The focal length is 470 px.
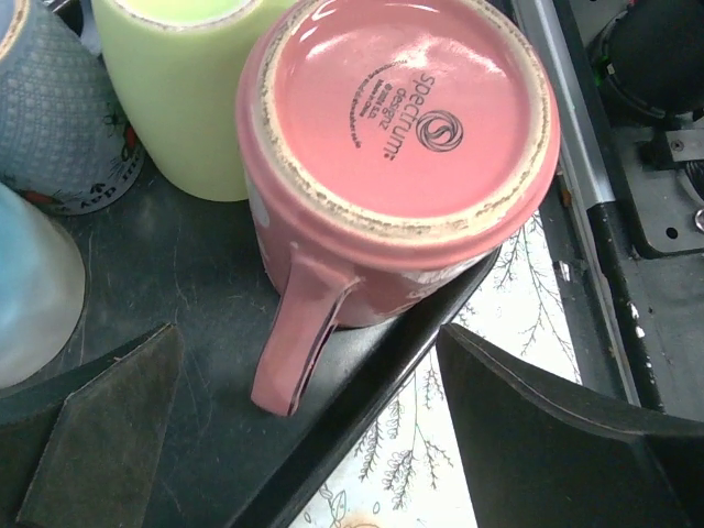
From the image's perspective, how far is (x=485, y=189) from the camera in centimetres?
12.0

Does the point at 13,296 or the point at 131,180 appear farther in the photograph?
the point at 131,180

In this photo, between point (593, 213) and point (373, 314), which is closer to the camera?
point (373, 314)

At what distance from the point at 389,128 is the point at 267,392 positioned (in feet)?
0.310

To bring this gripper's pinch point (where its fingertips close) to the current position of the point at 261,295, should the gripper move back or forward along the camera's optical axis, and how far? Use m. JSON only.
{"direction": "forward", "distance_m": 0.072}

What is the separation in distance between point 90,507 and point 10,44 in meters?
0.141

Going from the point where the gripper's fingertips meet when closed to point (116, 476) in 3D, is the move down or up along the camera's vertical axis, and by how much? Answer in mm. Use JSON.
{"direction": "down", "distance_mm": 25}

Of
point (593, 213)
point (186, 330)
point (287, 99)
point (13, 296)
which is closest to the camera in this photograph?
point (287, 99)

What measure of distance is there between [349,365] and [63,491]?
14.8cm

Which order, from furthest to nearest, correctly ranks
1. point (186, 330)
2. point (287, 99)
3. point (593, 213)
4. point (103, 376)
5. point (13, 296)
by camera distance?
1. point (593, 213)
2. point (186, 330)
3. point (13, 296)
4. point (287, 99)
5. point (103, 376)

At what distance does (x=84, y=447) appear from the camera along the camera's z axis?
0.083 m

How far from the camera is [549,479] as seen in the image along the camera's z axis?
82 mm

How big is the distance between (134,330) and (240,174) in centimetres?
8.6

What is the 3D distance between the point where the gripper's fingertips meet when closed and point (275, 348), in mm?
13

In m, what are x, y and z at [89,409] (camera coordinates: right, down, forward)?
(-0.050, 0.028, 0.085)

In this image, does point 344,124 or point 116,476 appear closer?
point 116,476

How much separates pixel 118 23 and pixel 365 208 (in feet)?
0.322

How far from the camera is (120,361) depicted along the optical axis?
103 millimetres

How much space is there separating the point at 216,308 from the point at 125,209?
6.6cm

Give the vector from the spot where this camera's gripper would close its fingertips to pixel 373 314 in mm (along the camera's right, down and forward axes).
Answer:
(21, -1, 34)

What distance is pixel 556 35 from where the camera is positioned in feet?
0.905

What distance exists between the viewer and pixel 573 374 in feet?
0.754

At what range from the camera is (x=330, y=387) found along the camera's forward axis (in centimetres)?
21.2

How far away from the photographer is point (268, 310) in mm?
219

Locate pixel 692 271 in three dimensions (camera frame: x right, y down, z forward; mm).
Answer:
(171, 4, 249)

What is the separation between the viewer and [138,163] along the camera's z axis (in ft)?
0.719

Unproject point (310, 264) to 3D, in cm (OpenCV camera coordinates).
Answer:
(-1.1, 0.0, 12.2)
